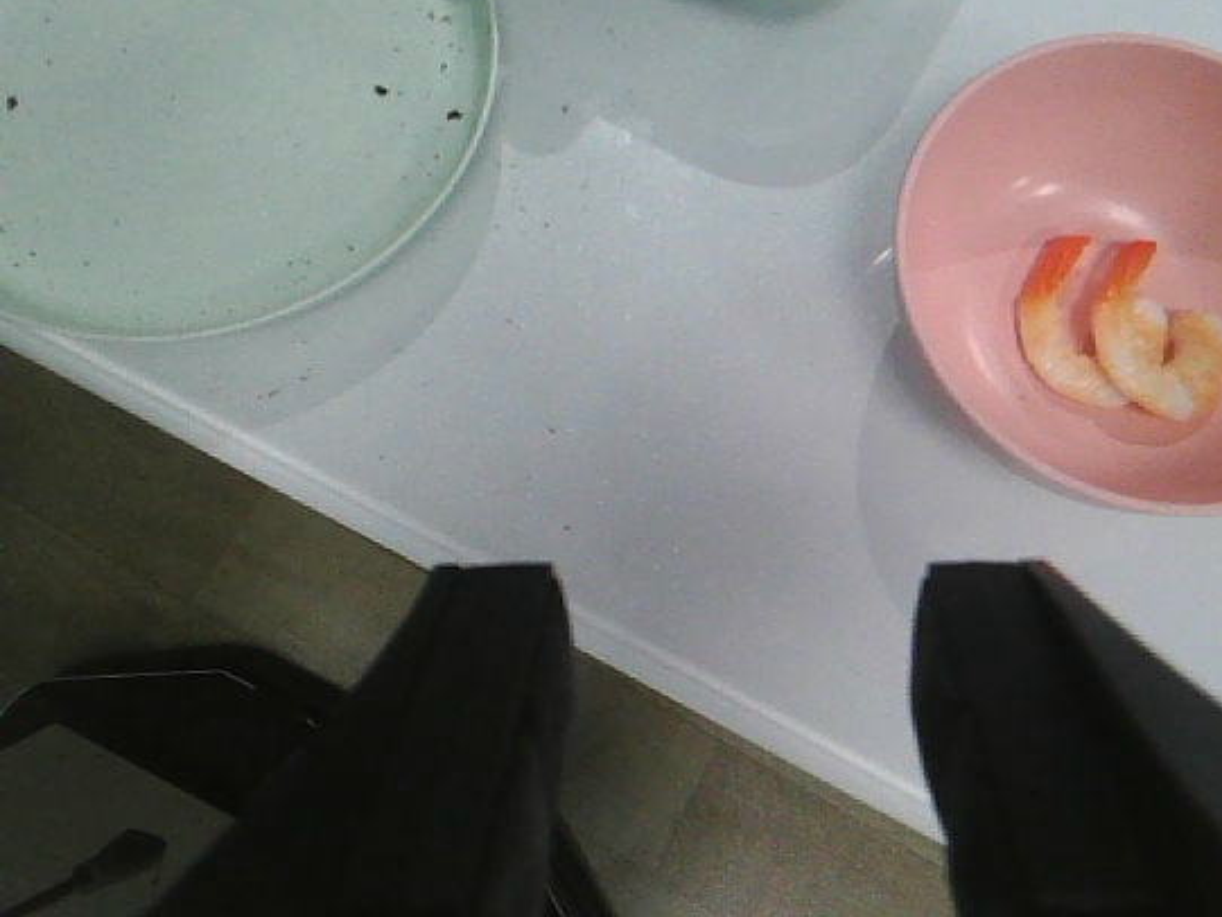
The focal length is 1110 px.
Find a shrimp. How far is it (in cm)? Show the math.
Position in the image: (1067, 369)
Opposite edges: (1045, 247), (1080, 403)
Span in the image = √((1080 − 1045)² + (403 − 247)²) = 160 px
Real span ≈ 5.0 cm
Distance = focal length × real span ÷ span in the image = 1110 × 5.0 ÷ 160 = 34.7 cm
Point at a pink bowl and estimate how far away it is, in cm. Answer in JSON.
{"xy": [1116, 138], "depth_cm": 33.8}
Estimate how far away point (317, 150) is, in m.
0.347
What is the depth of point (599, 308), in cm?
34.3
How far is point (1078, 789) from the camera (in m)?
0.080
